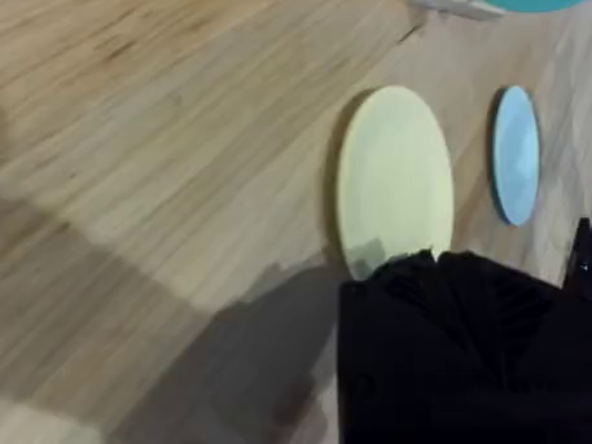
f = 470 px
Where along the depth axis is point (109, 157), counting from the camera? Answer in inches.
Around 5.1 inches.
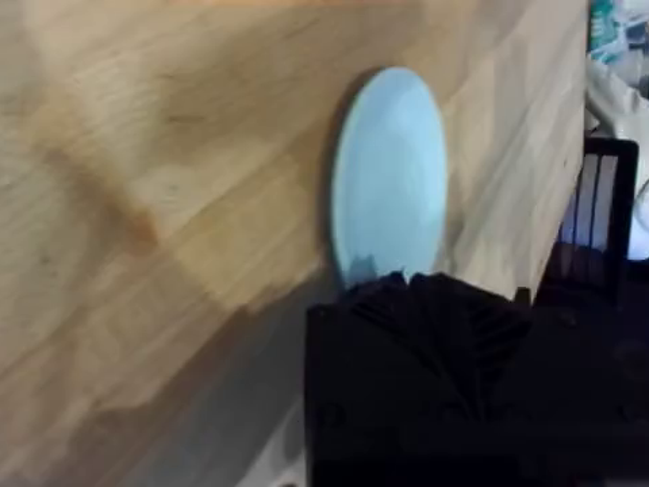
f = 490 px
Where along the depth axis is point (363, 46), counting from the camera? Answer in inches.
Around 8.2 inches.
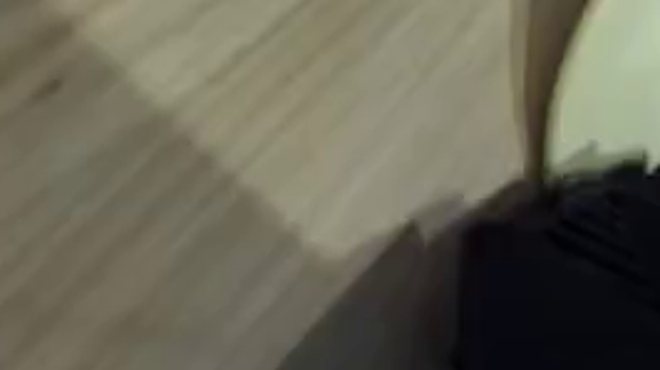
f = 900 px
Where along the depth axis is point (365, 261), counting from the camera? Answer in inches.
Around 5.9 inches.
